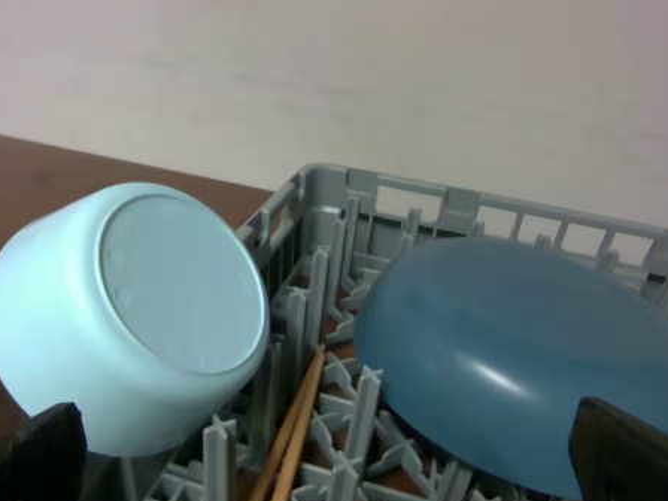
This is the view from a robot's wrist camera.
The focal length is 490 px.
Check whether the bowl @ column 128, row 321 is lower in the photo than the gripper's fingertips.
No.

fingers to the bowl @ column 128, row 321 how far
About 0.101 meters from the bowl @ column 128, row 321.

